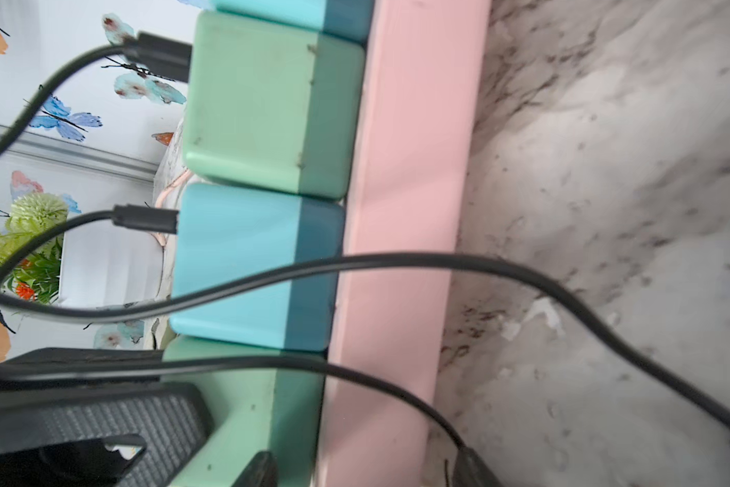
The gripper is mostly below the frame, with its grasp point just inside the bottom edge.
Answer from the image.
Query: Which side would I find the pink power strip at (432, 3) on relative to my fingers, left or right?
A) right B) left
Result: A
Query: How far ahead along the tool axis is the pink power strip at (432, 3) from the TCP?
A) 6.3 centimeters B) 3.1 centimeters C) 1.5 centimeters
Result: B
